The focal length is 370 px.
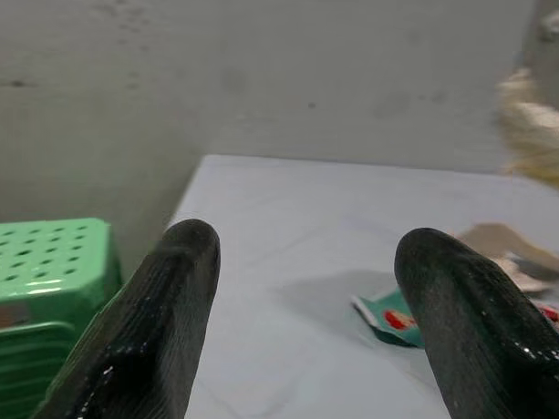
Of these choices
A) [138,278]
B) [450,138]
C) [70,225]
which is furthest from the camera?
[450,138]

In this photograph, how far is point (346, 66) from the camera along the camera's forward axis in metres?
0.837

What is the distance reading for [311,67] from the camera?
83.4 cm

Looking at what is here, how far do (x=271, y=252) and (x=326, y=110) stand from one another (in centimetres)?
53.9

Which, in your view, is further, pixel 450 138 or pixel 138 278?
pixel 450 138

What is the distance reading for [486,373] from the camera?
62 mm

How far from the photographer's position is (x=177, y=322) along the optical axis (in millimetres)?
65

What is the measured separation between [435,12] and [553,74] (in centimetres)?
33.3

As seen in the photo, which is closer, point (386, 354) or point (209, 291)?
point (209, 291)

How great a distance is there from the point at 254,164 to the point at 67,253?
1.303 ft

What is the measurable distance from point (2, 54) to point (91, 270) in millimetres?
556

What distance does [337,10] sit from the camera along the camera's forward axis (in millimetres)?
813

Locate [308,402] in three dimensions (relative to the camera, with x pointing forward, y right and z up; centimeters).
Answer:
(22.6, 1.8, -11.8)

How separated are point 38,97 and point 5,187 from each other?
221mm

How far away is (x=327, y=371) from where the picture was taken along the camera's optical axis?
25.2cm

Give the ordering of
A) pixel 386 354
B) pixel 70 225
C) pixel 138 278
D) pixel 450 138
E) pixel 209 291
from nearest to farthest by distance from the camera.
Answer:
1. pixel 138 278
2. pixel 209 291
3. pixel 386 354
4. pixel 70 225
5. pixel 450 138

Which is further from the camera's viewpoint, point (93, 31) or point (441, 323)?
point (93, 31)

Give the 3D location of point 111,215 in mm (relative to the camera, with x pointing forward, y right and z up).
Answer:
(887, -397, -14)

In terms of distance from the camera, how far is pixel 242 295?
0.330 m

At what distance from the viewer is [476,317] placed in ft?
0.214

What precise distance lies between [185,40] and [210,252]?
825mm

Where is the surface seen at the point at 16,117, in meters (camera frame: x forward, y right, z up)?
(0.817, -0.574, 0.202)

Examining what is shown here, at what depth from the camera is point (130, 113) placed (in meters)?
0.825
